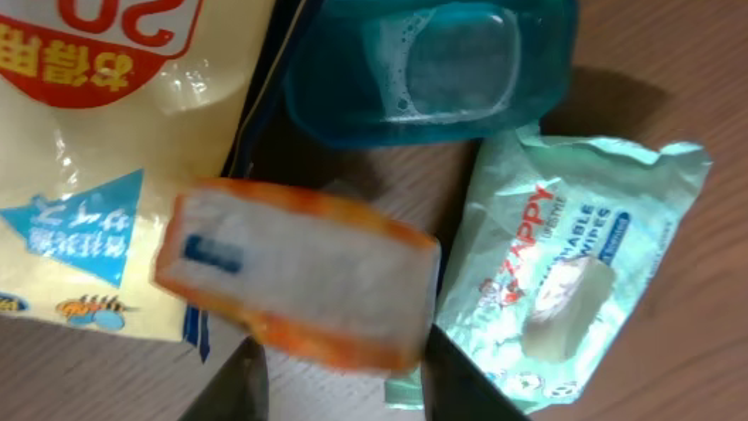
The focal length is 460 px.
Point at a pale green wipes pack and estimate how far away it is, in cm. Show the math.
Location: (578, 201)
Endpoints: (467, 199), (641, 294)
Span in pixels = sqrt((641 - 467)**2 + (294 - 199)**2) = 198 px
True span ~ 6.7 cm
Depth = focal length * true span / span in pixels = 460 * 6.7 / 198 = 15.6 cm
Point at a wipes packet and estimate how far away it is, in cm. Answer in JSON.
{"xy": [84, 61], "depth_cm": 8.1}
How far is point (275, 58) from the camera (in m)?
0.095
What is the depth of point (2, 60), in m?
0.078
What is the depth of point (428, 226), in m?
0.172
